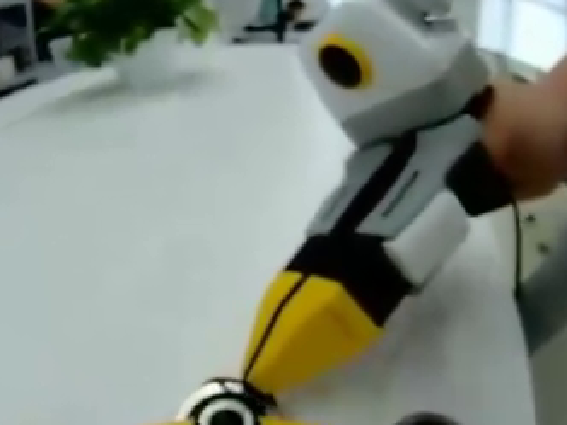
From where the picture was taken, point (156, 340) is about 166 mm away.
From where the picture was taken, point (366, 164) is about 181 mm away.
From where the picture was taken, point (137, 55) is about 658 mm away.
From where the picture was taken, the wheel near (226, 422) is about 114 mm away.
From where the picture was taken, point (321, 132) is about 458 mm away.
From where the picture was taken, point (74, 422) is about 119 mm away.
